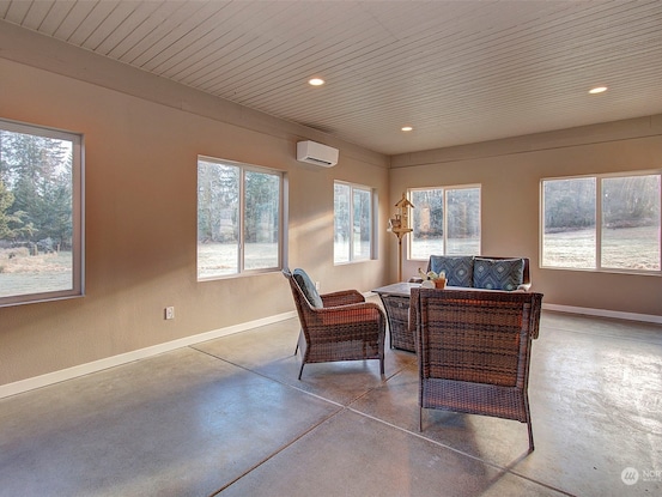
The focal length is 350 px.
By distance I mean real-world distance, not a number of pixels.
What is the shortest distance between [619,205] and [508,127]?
1.96m

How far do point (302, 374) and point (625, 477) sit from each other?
7.15 ft

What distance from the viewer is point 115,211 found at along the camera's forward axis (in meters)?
3.30

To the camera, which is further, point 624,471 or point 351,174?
point 351,174

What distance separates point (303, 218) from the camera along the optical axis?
535cm

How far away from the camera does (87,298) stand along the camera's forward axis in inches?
123

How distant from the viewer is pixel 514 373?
2.10 metres

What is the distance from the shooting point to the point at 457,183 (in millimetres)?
6561

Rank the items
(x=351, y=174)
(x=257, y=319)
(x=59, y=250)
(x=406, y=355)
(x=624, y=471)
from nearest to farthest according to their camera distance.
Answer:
(x=624, y=471) → (x=59, y=250) → (x=406, y=355) → (x=257, y=319) → (x=351, y=174)

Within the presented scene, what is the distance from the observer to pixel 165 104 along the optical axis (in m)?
3.68

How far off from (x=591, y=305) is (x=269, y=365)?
499 cm

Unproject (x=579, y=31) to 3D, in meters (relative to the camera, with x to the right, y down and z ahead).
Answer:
(1.95, -1.70, 2.80)

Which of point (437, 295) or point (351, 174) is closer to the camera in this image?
point (437, 295)

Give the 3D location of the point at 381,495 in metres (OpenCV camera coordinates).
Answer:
(0.24, 1.18, 1.69)

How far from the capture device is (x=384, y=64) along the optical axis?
3.32 meters

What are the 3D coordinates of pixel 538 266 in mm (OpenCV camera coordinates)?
(3382, 294, 5839)

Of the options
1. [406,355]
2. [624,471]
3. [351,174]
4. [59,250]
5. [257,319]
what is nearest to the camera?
[624,471]

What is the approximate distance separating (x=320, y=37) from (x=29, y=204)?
2.74 m

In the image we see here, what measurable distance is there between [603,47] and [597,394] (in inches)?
112

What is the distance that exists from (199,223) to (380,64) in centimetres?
259

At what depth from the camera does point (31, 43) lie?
2783 millimetres

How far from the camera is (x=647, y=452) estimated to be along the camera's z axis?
2044 millimetres
